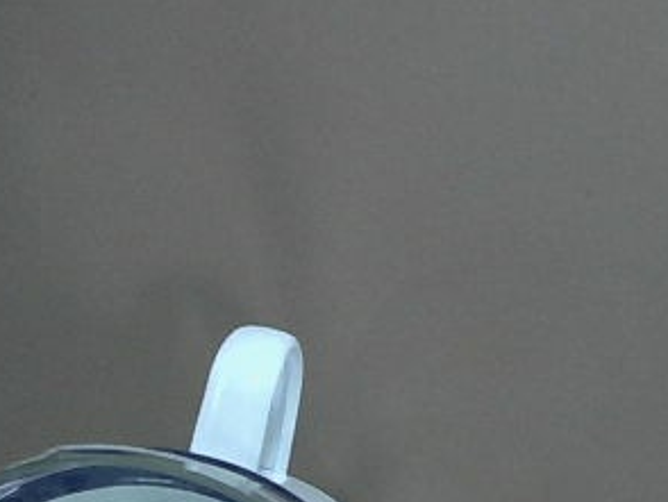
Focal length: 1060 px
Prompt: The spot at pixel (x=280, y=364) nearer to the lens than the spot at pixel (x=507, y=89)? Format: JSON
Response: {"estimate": true}

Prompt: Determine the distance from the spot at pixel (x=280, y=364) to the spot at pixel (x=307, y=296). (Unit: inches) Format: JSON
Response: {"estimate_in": 2.6}

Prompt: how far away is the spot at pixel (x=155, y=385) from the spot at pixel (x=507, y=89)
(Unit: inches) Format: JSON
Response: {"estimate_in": 5.1}

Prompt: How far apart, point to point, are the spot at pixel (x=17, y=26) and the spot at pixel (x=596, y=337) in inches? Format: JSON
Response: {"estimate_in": 7.5}

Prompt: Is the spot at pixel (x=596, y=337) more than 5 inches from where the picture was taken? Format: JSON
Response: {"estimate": true}

